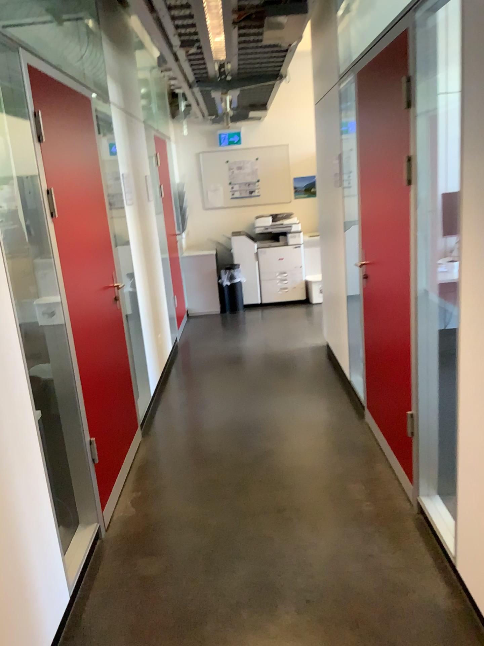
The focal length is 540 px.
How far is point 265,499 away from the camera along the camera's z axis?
2.75 meters

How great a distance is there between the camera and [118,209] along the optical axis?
353 cm

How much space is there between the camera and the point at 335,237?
394 centimetres

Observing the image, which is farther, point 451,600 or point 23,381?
point 451,600

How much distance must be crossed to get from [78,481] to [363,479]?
4.77ft

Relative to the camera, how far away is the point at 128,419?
10.9ft

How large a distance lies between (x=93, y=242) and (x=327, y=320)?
230 cm

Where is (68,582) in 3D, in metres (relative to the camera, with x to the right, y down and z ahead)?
(-0.71, 1.10, 2.20)

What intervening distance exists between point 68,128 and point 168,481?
6.32 feet

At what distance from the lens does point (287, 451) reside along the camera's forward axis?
10.5 feet

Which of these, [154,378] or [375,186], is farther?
[154,378]

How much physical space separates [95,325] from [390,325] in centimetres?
153

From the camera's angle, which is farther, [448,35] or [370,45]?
[370,45]

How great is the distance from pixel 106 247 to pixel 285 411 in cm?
166

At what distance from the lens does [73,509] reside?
8.18 feet

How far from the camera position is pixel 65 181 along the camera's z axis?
2.50 m

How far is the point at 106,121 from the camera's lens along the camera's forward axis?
142 inches

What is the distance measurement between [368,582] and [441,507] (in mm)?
417

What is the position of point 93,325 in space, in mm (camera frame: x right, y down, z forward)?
(-776, 51, 2816)

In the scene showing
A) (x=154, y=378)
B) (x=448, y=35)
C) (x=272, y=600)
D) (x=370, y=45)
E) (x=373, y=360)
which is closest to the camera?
(x=448, y=35)

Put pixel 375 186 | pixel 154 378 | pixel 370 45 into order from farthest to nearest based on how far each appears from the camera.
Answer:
pixel 154 378 > pixel 375 186 > pixel 370 45

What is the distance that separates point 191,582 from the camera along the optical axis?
2.20 meters

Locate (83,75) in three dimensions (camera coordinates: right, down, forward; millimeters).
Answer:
(-924, -1406, 3141)
